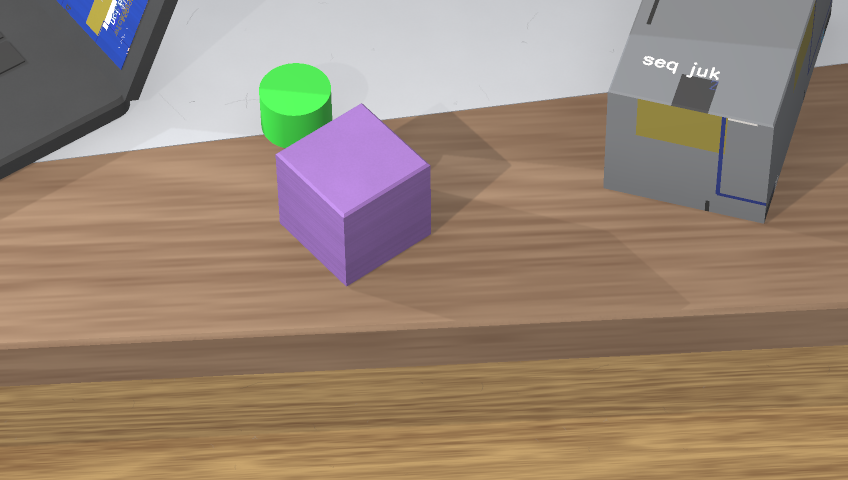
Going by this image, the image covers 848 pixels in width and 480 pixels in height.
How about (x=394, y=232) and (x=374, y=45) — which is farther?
(x=374, y=45)

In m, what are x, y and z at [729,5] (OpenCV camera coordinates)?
(0.134, -0.103, 1.495)

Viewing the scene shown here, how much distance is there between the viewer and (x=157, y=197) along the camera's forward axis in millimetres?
1510

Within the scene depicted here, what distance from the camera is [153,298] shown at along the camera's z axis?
57.96 inches

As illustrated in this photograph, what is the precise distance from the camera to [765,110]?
1.453 m

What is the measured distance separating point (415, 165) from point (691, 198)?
129 millimetres

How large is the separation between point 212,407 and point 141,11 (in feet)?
2.636

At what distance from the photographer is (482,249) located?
148.9 centimetres

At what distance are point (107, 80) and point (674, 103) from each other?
0.265m

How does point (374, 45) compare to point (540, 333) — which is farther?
point (374, 45)

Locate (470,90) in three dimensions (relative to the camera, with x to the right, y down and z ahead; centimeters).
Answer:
(2.1, -6.8, 155.0)

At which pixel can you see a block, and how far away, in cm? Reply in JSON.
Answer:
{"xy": [354, 194], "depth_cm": 144.7}

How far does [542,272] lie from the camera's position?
148.0cm

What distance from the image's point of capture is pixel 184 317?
4.807 feet

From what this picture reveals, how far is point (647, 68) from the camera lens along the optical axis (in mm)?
1470

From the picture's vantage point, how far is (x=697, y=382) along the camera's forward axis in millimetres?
2301

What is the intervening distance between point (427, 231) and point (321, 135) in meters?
0.065
